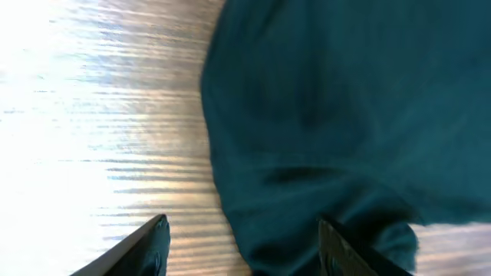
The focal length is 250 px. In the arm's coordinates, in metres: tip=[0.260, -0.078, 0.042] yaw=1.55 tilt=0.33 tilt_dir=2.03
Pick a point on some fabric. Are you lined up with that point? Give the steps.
Fabric: at (347, 80)
Going straight down, the gripper lands at: (216, 167)
Gap right in the picture ≈ 0.084 m
Gap up in the picture ≈ 0.049 m
Picture right, in the arm's axes = (cos(yaw), sin(yaw)) = (cos(1.55), sin(1.55)) = (0.021, 1.000)
Picture up, in the arm's axes = (-sin(yaw), cos(yaw)) = (-1.000, 0.021)
Move = gap right * picture right + gap up * picture up = 0.084 * (0.021, 1.000) + 0.049 * (-1.000, 0.021) = (-0.047, 0.085) m
Goal = tip + move = (0.260, -0.078) + (-0.047, 0.085) = (0.213, 0.007) m
Length of the move = sqrt((-0.047)^2 + 0.085^2) = 0.097 m
Lined up (within 0.02 m)? 0.097 >= 0.02, so no
